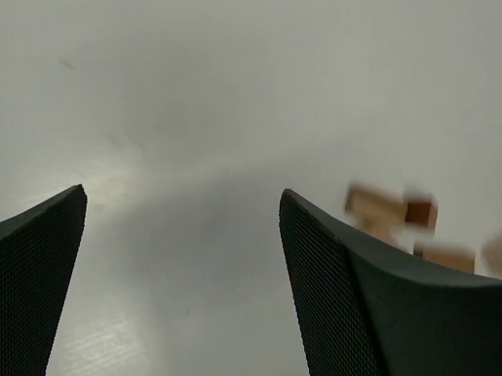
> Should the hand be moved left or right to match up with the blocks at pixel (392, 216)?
right
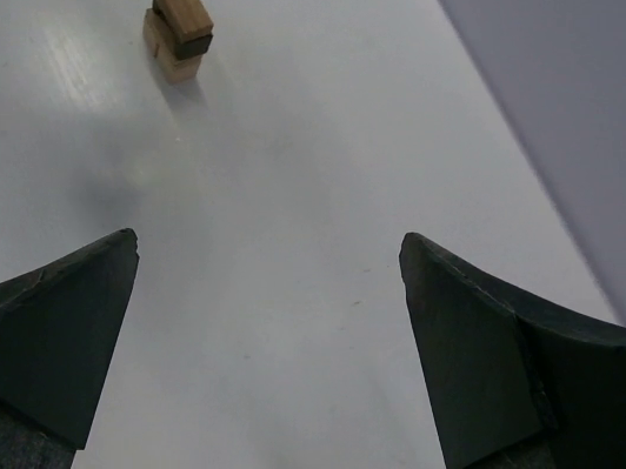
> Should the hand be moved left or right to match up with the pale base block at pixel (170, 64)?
left
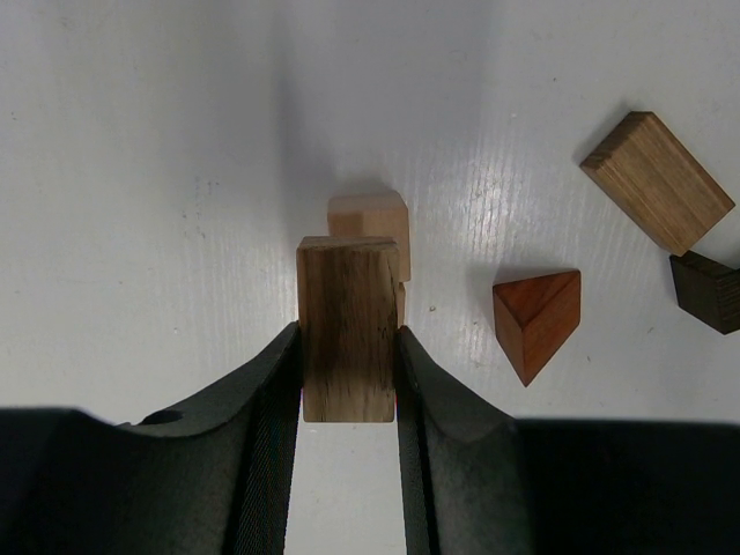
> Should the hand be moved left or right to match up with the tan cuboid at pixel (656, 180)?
right
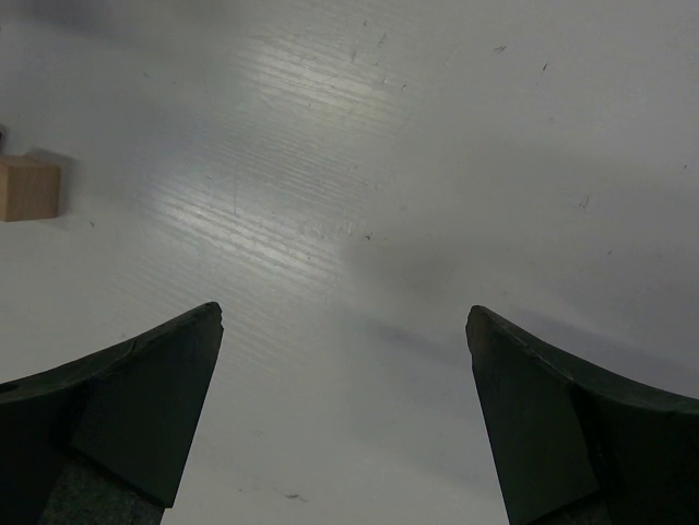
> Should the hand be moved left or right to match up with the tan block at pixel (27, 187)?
left
